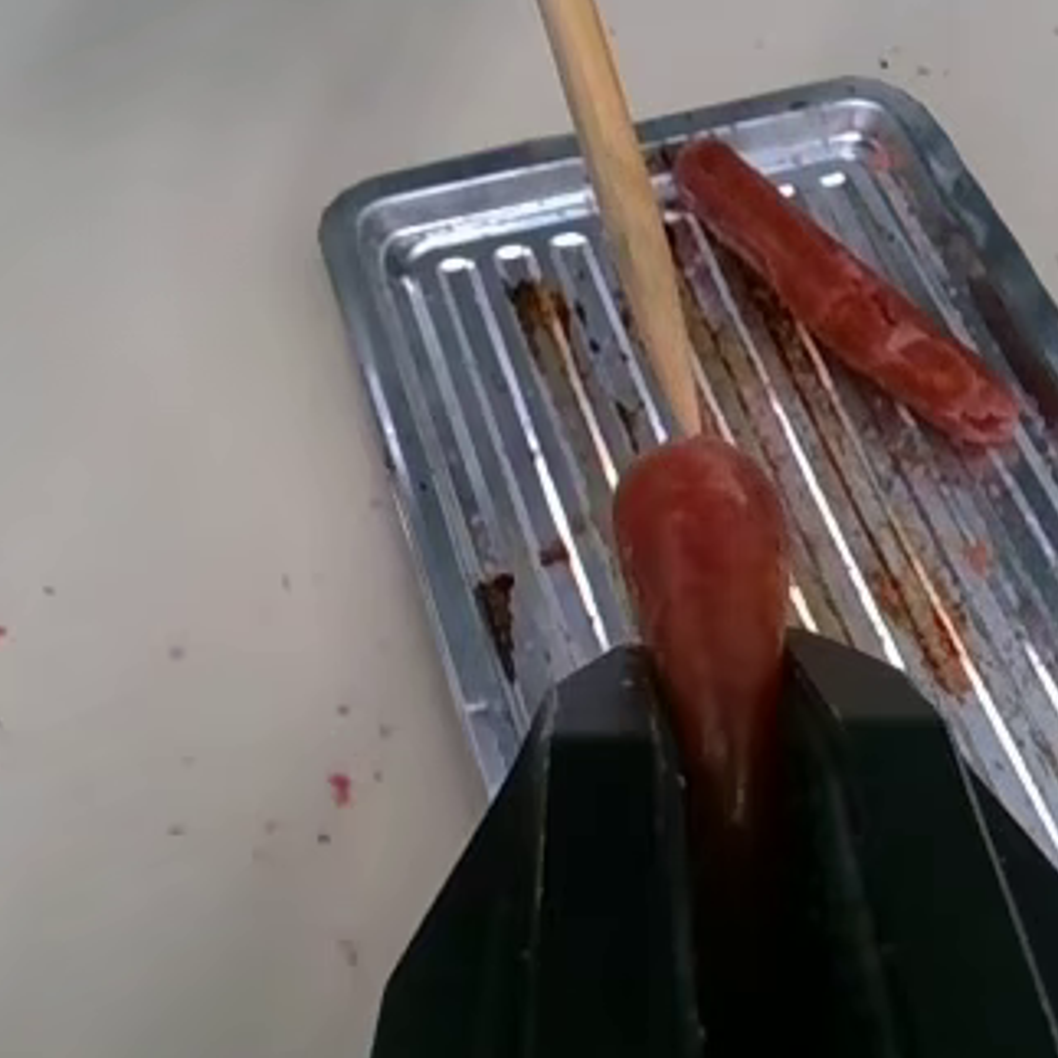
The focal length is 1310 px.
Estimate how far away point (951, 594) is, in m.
0.23
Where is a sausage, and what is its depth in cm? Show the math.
Position in the image: (856, 312)
Opposite edges: (676, 161), (1006, 441)
Size in pixels = √((1006 − 676)² + (441 − 161)²) = 433 px
Real size ≈ 8.8 cm
Depth = focal length × real size / size in pixels = 1310 × 8.8 / 433 = 26.6 cm
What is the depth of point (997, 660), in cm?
22.9
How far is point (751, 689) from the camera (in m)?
0.09
